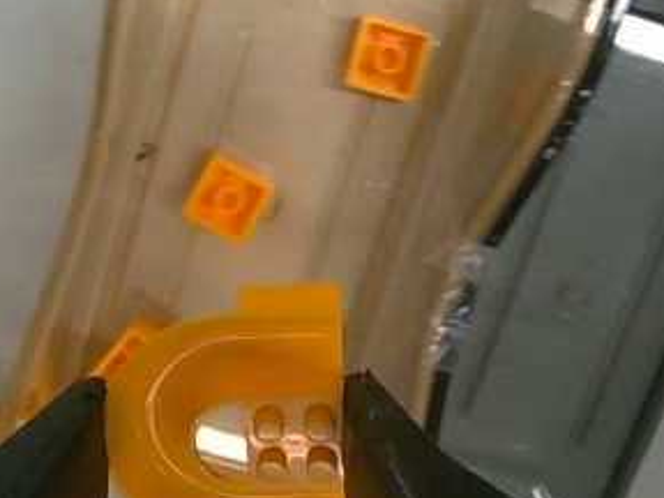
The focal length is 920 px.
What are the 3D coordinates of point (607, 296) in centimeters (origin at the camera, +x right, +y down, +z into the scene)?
(6.9, 1.2, 23.4)

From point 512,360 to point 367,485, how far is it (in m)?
0.141

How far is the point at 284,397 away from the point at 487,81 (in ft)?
0.349

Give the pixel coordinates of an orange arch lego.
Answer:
[234, 423]

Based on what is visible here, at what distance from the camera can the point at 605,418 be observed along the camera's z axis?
0.242 meters

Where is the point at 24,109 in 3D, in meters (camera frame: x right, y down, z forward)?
(-0.073, -0.033, 0.212)

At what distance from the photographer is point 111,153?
216 millimetres

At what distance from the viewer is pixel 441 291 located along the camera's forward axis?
18.7cm

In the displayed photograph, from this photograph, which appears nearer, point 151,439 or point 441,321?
point 151,439

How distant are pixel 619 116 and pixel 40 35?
0.138 meters

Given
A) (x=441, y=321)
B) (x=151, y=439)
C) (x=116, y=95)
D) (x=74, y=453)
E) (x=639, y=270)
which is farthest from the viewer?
(x=639, y=270)

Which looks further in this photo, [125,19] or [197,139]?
[197,139]

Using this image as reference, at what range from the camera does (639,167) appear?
0.747 ft

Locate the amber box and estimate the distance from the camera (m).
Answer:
[300,68], 0.216 m

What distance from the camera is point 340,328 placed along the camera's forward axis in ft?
0.472

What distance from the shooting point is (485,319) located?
0.233m

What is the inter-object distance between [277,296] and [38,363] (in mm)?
100

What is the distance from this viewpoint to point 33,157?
21.5 cm

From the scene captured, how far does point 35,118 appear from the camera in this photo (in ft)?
0.698
